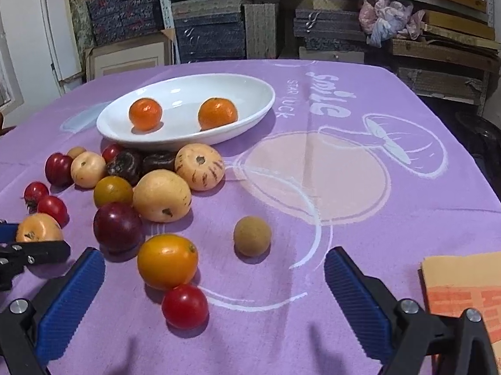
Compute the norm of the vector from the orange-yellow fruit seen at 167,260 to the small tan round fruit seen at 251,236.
60 millimetres.
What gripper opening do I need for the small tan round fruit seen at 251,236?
28 millimetres.
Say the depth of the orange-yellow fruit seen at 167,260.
155 millimetres.
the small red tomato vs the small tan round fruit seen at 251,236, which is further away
The small tan round fruit.
